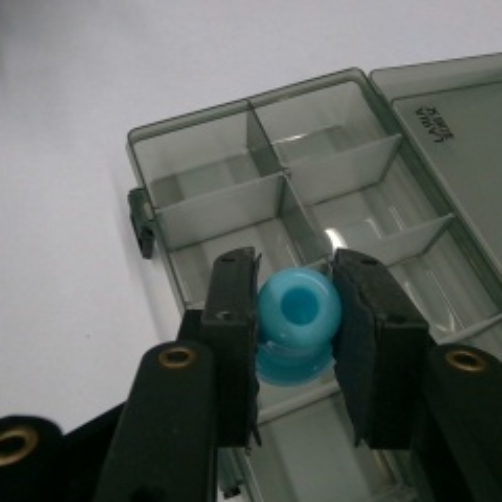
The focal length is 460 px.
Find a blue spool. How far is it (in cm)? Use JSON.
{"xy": [300, 302], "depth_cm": 9.7}
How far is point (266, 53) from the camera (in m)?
0.309
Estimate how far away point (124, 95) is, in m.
0.292
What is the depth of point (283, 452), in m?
0.201
